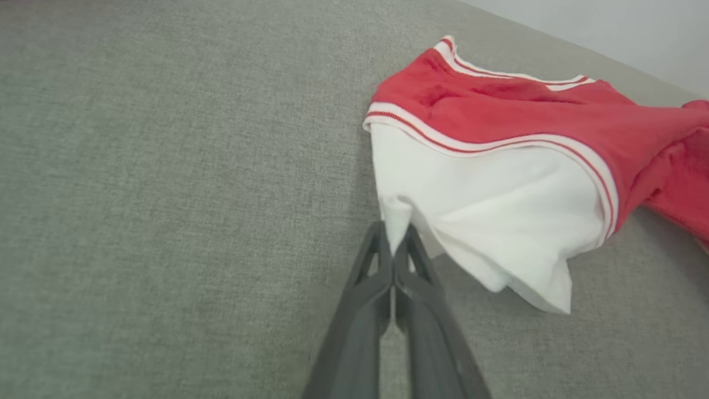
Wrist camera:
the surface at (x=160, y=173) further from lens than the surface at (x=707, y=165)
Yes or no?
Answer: No
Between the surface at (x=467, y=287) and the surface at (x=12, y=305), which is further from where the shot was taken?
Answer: Seen from the camera, of the surface at (x=12, y=305) and the surface at (x=467, y=287) the further one is the surface at (x=467, y=287).
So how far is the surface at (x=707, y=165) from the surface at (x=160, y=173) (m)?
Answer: In the real scene, the surface at (x=707, y=165) and the surface at (x=160, y=173) are separated by 0.285m, point to point.
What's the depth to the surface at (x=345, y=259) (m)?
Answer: Relative to the camera, the surface at (x=345, y=259) sits at a depth of 0.139m.
